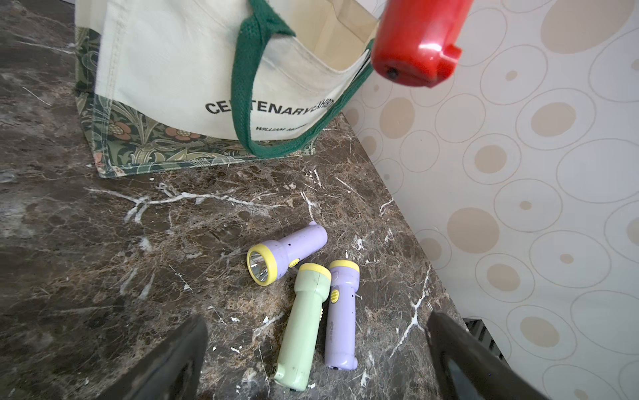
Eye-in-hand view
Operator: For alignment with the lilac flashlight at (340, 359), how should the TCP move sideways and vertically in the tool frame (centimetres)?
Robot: Move 2.8 cm right and 18.0 cm down to align with the lilac flashlight at (340, 359).
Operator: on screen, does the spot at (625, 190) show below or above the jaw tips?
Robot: The spot at (625, 190) appears above the jaw tips in the photo.
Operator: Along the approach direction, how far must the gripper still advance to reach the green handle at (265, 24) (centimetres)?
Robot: 10.9 cm.
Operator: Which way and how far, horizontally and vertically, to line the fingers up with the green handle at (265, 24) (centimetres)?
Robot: Move 3.2 cm left and 11.7 cm up to align with the green handle at (265, 24).
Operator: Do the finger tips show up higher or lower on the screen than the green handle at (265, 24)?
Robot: In the shot, the finger tips appear lower than the green handle at (265, 24).
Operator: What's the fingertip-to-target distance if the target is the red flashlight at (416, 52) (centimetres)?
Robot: The gap is 12.0 cm.
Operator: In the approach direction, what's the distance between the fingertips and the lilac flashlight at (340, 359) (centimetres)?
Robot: Approximately 9.0 cm.
